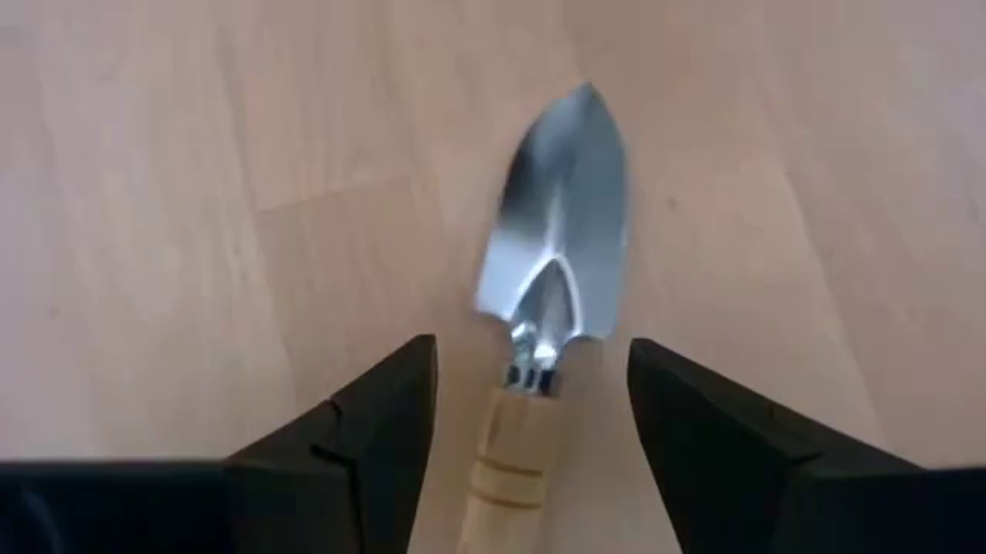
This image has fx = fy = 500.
Considering only the image's vertical axis, the way the wooden handle lies from the blade is down.
The way the wooden handle must go, vertically in the frame, to land at the wooden-handled trowel is up.
